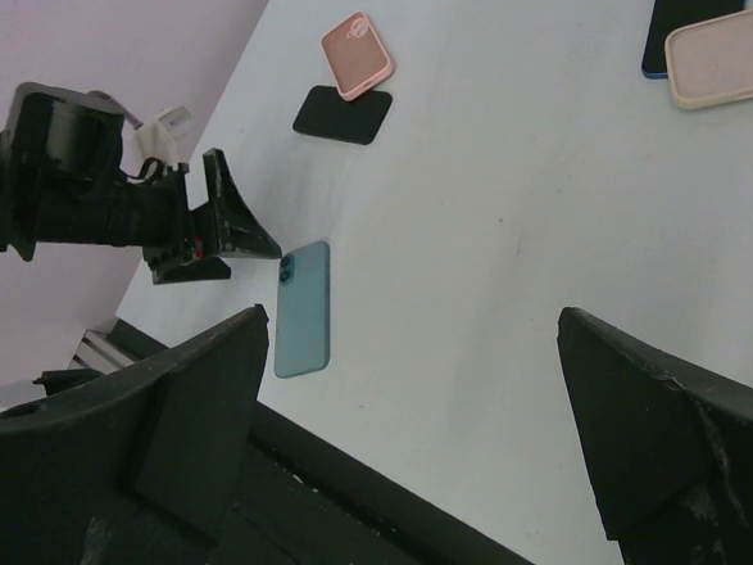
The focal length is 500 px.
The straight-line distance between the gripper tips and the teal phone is 424 mm.
